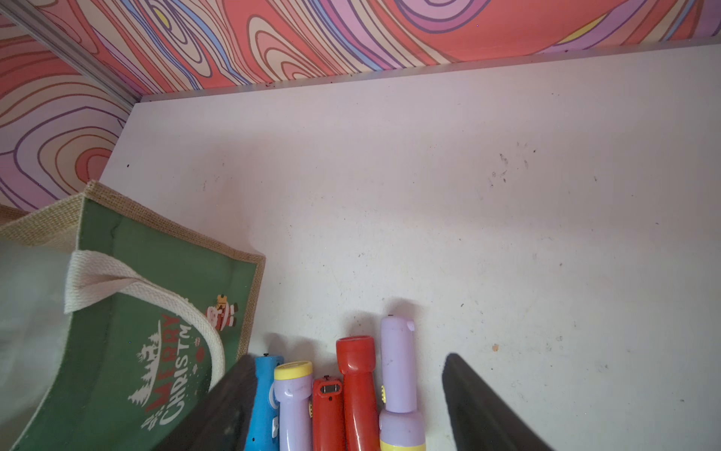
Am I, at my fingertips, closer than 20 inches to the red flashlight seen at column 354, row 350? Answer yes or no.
yes
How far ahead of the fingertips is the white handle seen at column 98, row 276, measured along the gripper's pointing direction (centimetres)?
Estimated 8.5 centimetres.
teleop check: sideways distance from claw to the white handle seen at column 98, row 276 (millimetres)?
That's 184 millimetres left.
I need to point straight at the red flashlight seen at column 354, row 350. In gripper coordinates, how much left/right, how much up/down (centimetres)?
The gripper should go 0.3 centimetres right and 15.4 centimetres down.
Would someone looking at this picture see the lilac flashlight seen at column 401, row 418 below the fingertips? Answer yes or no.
Yes.
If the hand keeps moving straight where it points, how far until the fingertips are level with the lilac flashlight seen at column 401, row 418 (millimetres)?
83 millimetres forward.
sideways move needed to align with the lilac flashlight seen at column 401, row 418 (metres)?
I'd say 0.051 metres right.
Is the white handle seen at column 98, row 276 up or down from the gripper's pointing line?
For pointing at the white handle seen at column 98, row 276, the required vertical shift in the tool frame is down.
